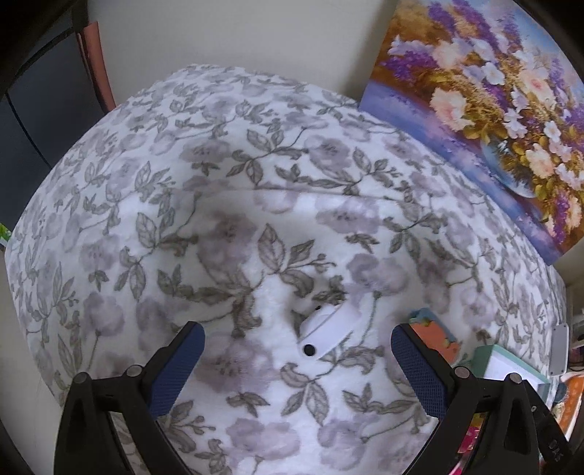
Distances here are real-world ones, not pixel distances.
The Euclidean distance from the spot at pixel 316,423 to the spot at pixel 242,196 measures 23 centimetres.
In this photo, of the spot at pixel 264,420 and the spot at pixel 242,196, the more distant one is the spot at pixel 242,196.
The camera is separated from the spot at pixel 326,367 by 18 centimetres.
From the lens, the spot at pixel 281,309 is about 20 centimetres away.
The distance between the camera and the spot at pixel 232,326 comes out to 18 centimetres.
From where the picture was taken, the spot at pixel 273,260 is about 21 centimetres away.
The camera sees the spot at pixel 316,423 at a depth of 16 centimetres.
